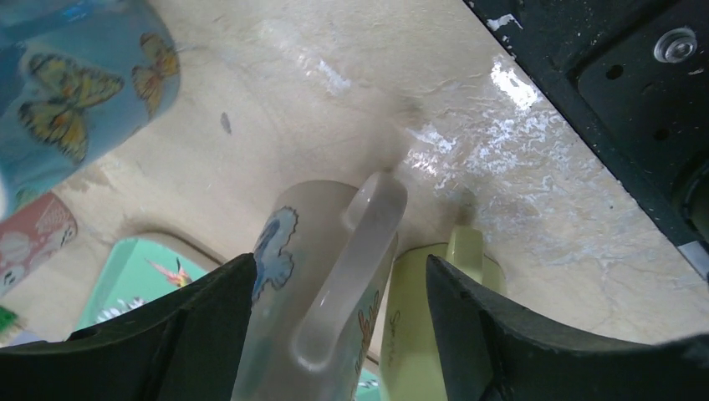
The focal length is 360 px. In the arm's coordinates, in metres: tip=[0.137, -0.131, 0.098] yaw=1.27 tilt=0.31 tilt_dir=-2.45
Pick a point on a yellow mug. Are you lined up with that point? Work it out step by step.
Yellow mug: pixel (410, 363)
Going straight down, the gripper lands at: (356, 222)
Gap right in the image ≈ 0.036 m
Gap up in the image ≈ -0.073 m
Image right, in the arm's axes = (cos(yaw), sin(yaw)) = (cos(1.27), sin(1.27)) = (0.296, 0.955)
Image up, in the arm's axes = (-sin(yaw), cos(yaw)) = (-0.955, 0.296)
Move = gap right * image right + gap up * image up = 0.036 * (0.296, 0.955) + (-0.073) * (-0.955, 0.296) = (0.080, 0.013) m
Target = tip + move = (0.137, -0.131) + (0.080, 0.013) = (0.217, -0.118) m
Distance to move = sqrt(0.080^2 + 0.013^2) = 0.081 m
Lined up (within 0.02 m)? 0.081 >= 0.02, so no
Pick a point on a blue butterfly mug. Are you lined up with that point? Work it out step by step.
Blue butterfly mug: pixel (89, 64)
Going straight down, the gripper lands at: (356, 222)
Gap right in the image ≈ -0.121 m
Gap up in the image ≈ 0.061 m
Image right, in the arm's axes = (cos(yaw), sin(yaw)) = (cos(1.27), sin(1.27)) = (0.296, 0.955)
Image up, in the arm's axes = (-sin(yaw), cos(yaw)) = (-0.955, 0.296)
Move = gap right * image right + gap up * image up = -0.121 * (0.296, 0.955) + 0.061 * (-0.955, 0.296) = (-0.094, -0.097) m
Target = tip + move = (0.137, -0.131) + (-0.094, -0.097) = (0.043, -0.228) m
Distance to move = sqrt((-0.094)^2 + (-0.097)^2) = 0.135 m
Lined up (within 0.02 m)? 0.135 >= 0.02, so no
